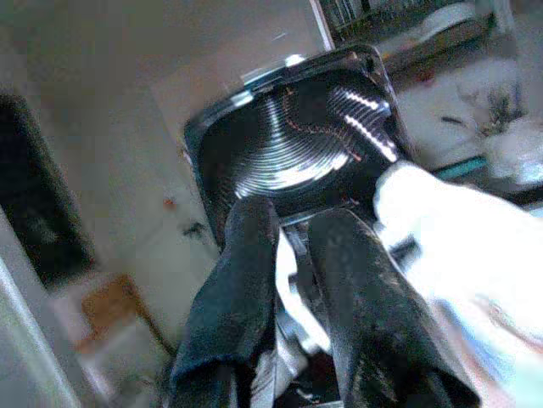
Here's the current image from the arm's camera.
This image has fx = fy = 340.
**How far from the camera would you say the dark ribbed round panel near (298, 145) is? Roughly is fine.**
754 millimeters

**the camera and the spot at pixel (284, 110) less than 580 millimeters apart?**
No

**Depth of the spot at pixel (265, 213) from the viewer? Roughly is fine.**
94 millimeters

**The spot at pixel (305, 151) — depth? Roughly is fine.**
751 millimeters

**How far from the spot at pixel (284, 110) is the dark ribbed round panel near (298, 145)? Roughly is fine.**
83 millimeters

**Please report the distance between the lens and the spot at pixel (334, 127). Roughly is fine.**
729 millimeters

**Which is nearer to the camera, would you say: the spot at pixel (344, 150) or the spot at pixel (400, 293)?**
The spot at pixel (400, 293)

